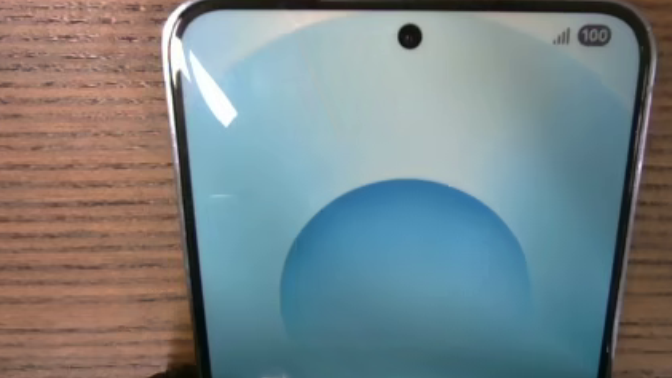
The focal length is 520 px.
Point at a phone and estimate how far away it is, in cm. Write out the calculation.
Position in the image: (409, 129)
Endpoints: (185, 249), (626, 249)
Size in pixels = 626 − 185 = 441 px
Real size ≈ 7.1 cm
Depth = focal length × real size / size in pixels = 520 × 7.1 / 441 = 8.4 cm
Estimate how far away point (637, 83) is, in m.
0.077
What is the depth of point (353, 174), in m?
0.078
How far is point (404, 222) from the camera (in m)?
0.080
